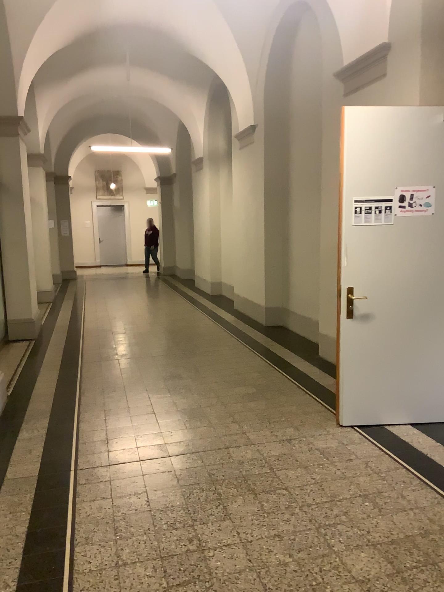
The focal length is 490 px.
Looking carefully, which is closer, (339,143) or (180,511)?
(180,511)

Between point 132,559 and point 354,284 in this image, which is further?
point 354,284

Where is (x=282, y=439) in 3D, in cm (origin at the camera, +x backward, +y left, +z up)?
(-355, -44, -108)

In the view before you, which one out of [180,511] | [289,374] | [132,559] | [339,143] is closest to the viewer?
[132,559]

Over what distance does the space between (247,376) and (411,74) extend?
3.08 metres

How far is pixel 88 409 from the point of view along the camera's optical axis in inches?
163

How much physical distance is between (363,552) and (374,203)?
7.46 ft

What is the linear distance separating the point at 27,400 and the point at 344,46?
4539 mm

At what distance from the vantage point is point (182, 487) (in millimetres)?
2912

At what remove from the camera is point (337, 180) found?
11.7 ft

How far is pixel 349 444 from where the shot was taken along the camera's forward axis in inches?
135

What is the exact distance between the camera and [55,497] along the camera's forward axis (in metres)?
2.83

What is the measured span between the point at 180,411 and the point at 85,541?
171 centimetres

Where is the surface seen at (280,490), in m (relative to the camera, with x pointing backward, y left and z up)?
(-2.87, -0.34, -1.17)

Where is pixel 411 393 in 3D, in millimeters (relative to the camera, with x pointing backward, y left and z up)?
(-3760, -1458, -793)

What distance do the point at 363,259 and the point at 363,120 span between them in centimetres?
99

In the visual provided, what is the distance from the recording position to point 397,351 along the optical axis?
371 centimetres

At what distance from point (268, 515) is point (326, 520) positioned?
0.30m

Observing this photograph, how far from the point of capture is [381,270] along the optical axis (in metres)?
3.62

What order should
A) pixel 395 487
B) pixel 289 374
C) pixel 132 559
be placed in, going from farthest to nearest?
pixel 289 374 > pixel 395 487 > pixel 132 559

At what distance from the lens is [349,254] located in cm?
361

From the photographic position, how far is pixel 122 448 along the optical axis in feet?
11.2

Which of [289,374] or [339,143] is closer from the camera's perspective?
[339,143]
